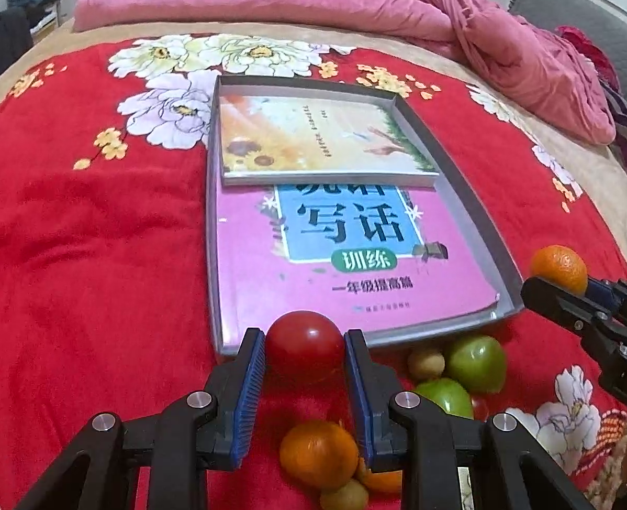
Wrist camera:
distance point (x=422, y=383) and point (x=323, y=459)
Use centimeters.
They're about 8.5 cm apart.
Between point (x=314, y=76) and the yellow-covered book at (x=318, y=140), how far is it in centimeters?
roughly 16.1 cm
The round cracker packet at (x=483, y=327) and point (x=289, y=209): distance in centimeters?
The camera can't see the round cracker packet from here.
Camera-to-grey tray at (x=481, y=221) range in centimeters?
Looks like 26.1 cm.
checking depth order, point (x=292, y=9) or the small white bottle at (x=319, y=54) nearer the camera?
There isn't a small white bottle in this view.
Can you see a small yellowish fruit? Answer yes or no.
yes
Do you see a pink book anywhere? Answer yes or no.
yes
